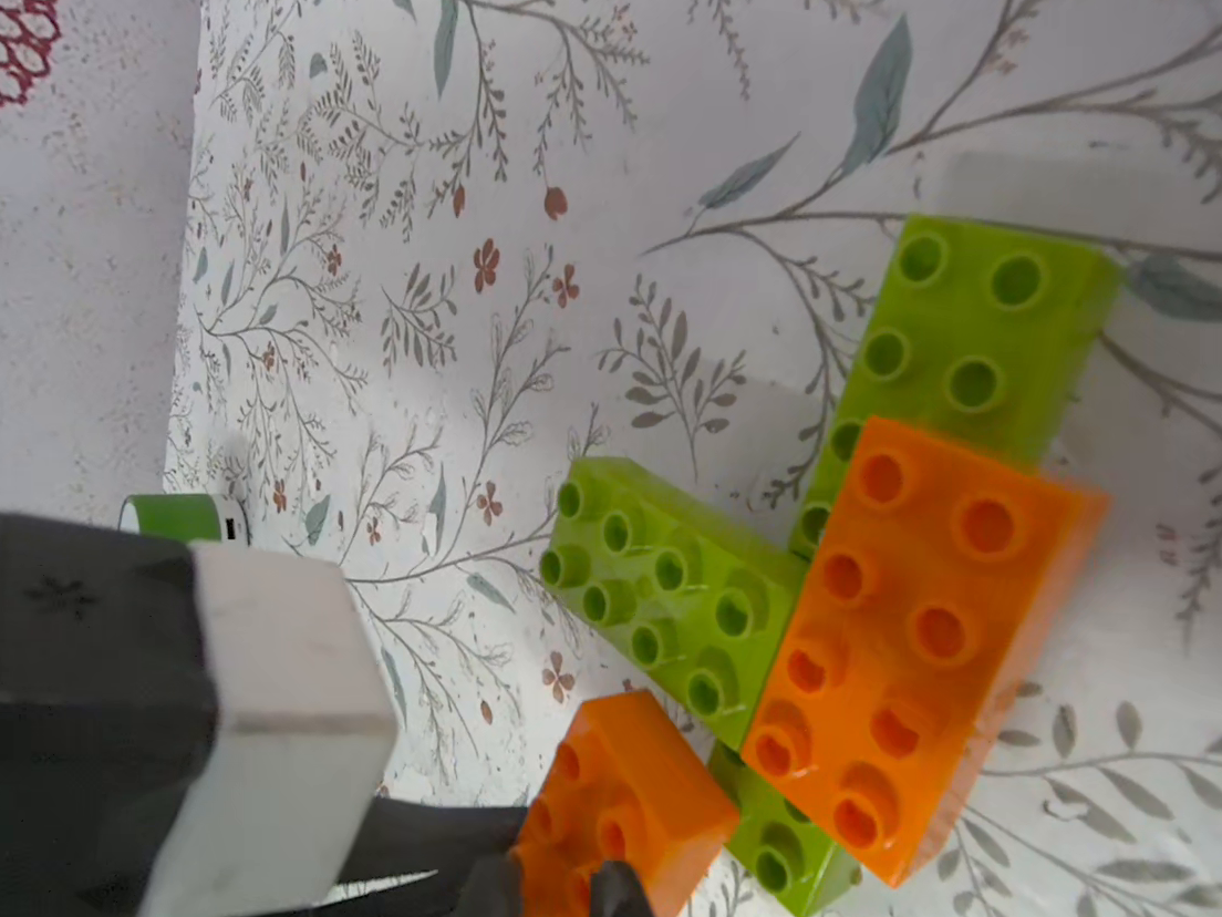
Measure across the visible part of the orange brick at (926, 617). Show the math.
Physical span ≈ 6.1 cm
Opposite edges: (840, 843), (988, 459)
Span in the image = √((988 - 840)² + (843 - 459)²) = 412 px
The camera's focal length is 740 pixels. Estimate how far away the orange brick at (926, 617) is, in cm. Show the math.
Distance from the camera = focal length × physical span / span in the image = 740 × 6.1 / 412 = 11.0 cm
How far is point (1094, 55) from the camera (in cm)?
13.0
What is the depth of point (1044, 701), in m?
0.135
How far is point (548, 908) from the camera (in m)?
0.148
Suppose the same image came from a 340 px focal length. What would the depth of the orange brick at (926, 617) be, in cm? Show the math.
Distance from the camera = focal length × physical span / span in the image = 340 × 6.1 / 412 = 5.0 cm
